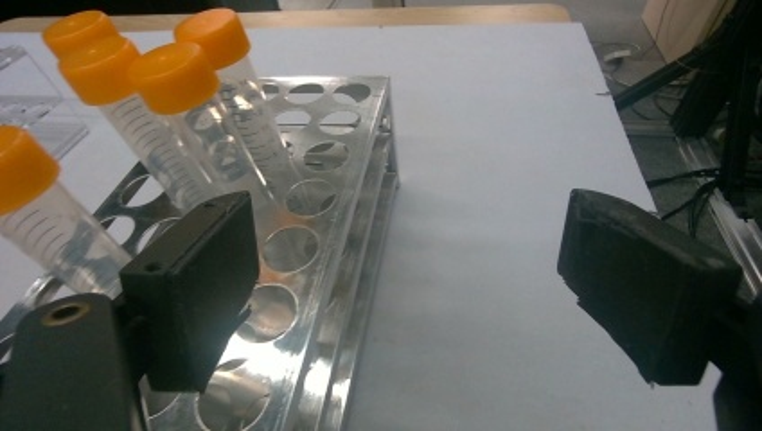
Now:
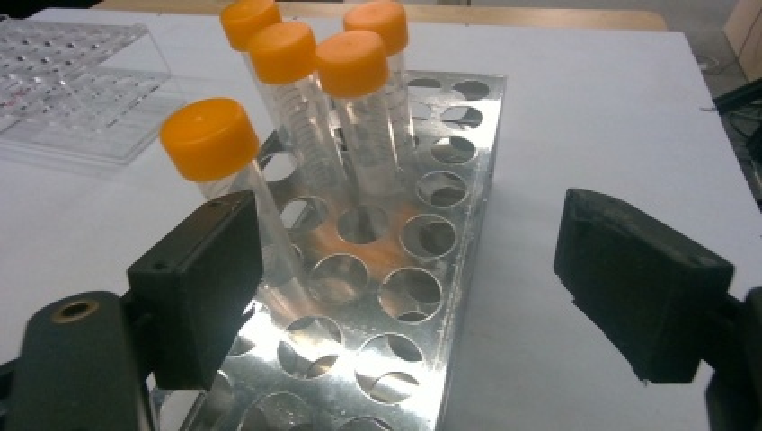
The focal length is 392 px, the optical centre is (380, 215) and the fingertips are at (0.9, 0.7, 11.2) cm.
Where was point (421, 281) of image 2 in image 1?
[285, 296]
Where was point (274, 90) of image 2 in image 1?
[108, 111]
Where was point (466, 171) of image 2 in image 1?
[337, 177]
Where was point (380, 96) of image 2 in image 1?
[222, 108]
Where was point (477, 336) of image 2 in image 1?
[380, 342]
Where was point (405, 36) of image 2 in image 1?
[245, 45]
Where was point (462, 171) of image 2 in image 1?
[333, 178]
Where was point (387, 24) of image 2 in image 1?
[213, 34]
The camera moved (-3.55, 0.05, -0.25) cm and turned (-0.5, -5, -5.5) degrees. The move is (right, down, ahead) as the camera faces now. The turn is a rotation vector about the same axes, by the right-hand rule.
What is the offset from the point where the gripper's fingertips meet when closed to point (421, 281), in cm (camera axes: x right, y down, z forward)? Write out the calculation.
Match in image 1: (285, 296)
Lens distortion: small
Without the rotation = (285, 296) rotated by (0.5, 5, 5.5) degrees = (314, 283)
Disparity in x = 314 - 421 = -107 px
Pixels from centre = 314 - 380 = -66 px
Depth = (focal length × move right - pixels from centre × move ahead) / disparity = (392 × (-3.55) - (-66) × (-0.25)) / (-107) = (-1391.6 - 16.5) / (-107) = -1408.1 / (-107) = 13.2 cm
Right of the camera = (x - centre x) × depth / focal length = (421 - 380) × 13.2 / 392 = 1.4 cm
Down from the camera = (y - centre y) × depth / focal length = (281 - 215) × 13.2 / 392 = 2.2 cm
From the fingertips = (right, down, depth) - fingertips = (1.4, 2.2, 13.2) - (0.9, 0.7, 11.2) = (0.5, 1.5, 2.0) cm
Would closing now pinch that exact spot? no
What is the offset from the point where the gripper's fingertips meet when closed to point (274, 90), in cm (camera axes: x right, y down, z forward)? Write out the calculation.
Match in image 1: (108, 111)
Lens distortion: small
Without the rotation = (108, 111) rotated by (0.5, 5, 5.5) degrees = (166, 90)
Disparity in x = 166 - 274 = -108 px
Pixels from centre = 166 - 380 = -214 px
Depth = (focal length × move right - pixels from centre × move ahead) / disparity = (392 × (-3.55) - (-214) × (-0.25)) / (-108) = (-1391.6 - 53.5) / (-108) = -1445.1 / (-108) = 13.4 cm
Right of the camera = (x - centre x) × depth / focal length = (274 - 380) × 13.4 / 392 = -3.6 cm
Down from the camera = (y - centre y) × depth / focal length = (90 - 215) × 13.4 / 392 = -4.3 cm
From the fingertips = (right, down, depth) - fingertips = (-3.6, -4.3, 13.4) - (0.9, 0.7, 11.2) = (-4.5, -5.0, 2.2) cm
Would closing now pinch that exact spot? no
